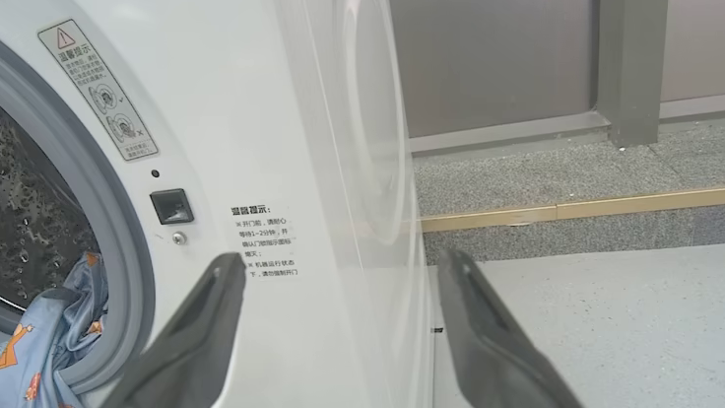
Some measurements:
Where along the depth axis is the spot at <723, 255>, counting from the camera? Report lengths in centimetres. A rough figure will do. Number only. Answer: 89
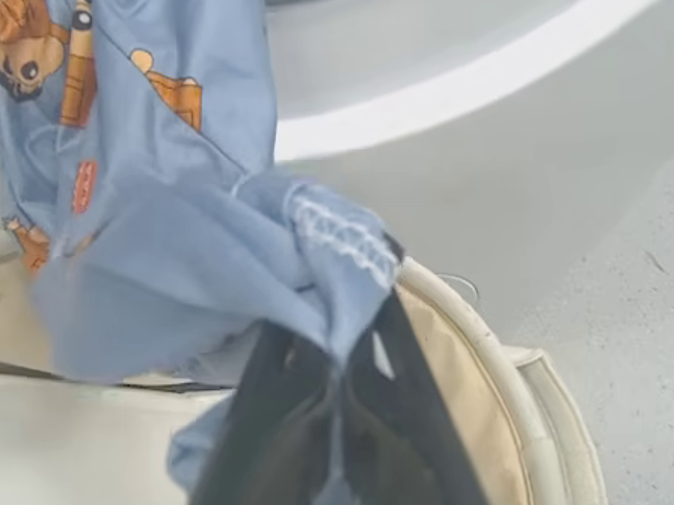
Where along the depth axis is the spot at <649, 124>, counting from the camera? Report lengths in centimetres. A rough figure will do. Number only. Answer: 39
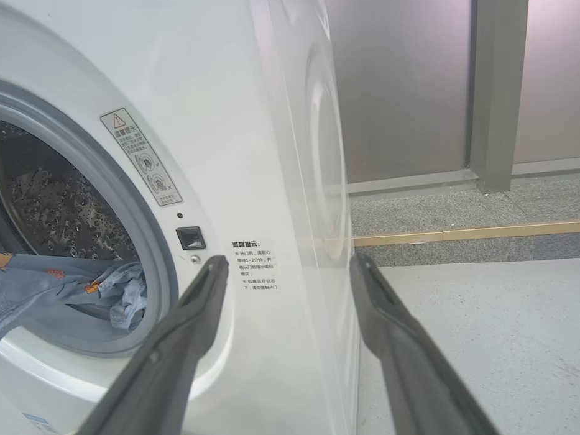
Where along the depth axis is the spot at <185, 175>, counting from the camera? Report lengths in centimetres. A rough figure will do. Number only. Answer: 22
